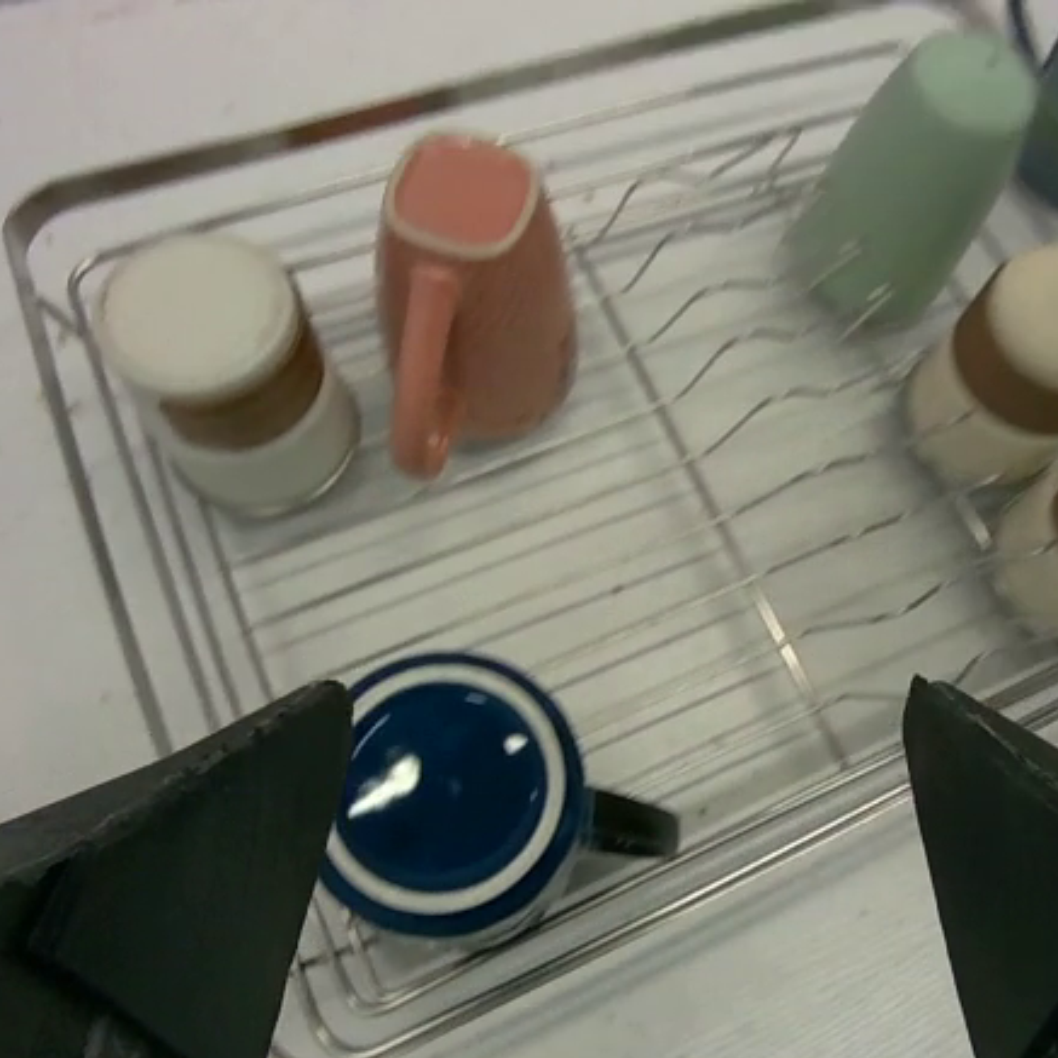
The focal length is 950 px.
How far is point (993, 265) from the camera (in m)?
0.504
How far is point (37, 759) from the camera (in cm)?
35.8
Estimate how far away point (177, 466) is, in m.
0.352
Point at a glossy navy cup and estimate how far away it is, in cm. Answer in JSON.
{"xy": [470, 809], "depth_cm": 26.7}
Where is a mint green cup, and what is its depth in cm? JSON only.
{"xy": [916, 175], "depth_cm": 37.3}
